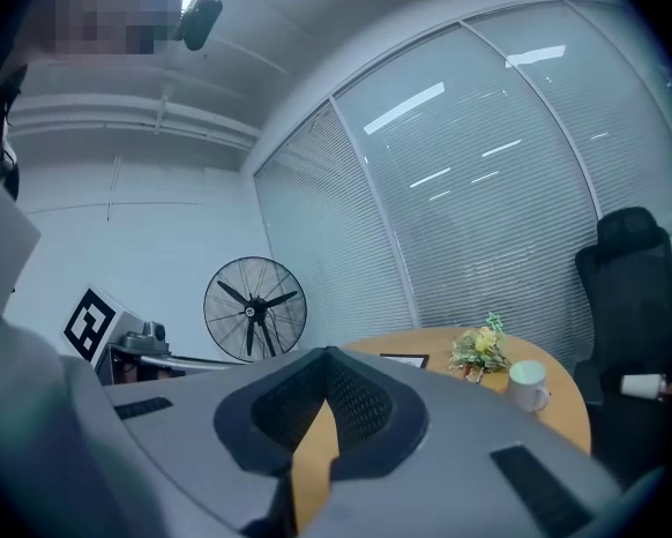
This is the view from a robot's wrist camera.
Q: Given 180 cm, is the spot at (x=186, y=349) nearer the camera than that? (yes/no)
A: yes
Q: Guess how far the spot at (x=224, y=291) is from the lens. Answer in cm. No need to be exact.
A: About 111 cm.
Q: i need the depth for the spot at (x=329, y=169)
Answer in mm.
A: About 1080 mm from the camera.
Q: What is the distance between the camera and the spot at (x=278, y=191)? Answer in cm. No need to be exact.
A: The spot at (x=278, y=191) sits about 140 cm away.
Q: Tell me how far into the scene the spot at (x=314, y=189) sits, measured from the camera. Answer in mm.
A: Close to 1177 mm.
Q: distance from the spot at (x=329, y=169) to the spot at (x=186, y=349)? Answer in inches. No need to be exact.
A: It's about 66 in.
